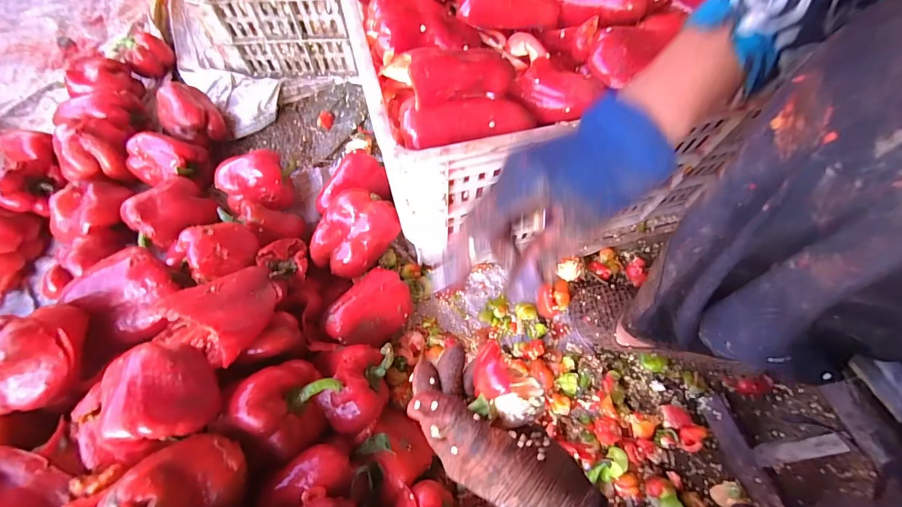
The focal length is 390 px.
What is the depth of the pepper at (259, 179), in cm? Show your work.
Edges: (213, 181), (291, 182)
True size ≈ 11.8 cm
Size in the image = sqrt((291 - 213)^2 + (182 - 181)^2) = 78 px
Distance from the camera = focal length * true size / size in the image = 390 * 11.8 / 78 = 59.0 cm
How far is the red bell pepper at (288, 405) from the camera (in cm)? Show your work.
Edges: (310, 362), (253, 453)
True size ≈ 11.2 cm
Size in the image = sqrt((310 - 253)^2 + (453 - 362)^2) = 107 px
Distance from the camera = focal length * true size / size in the image = 390 * 11.2 / 107 = 40.8 cm
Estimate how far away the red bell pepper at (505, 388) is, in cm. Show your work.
Edges: (472, 360), (534, 420)
True size ≈ 6.3 cm
Size in the image = sqrt((534 - 472)^2 + (420 - 360)^2) = 86 px
Distance from the camera = focal length * true size / size in the image = 390 * 6.3 / 86 = 28.6 cm
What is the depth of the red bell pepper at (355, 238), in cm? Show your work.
Edges: (376, 195), (333, 274)
True size ≈ 12.4 cm
Size in the image = sqrt((376 - 333)^2 + (274 - 195)^2) = 90 px
Distance from the camera = focal length * true size / size in the image = 390 * 12.4 / 90 = 53.7 cm
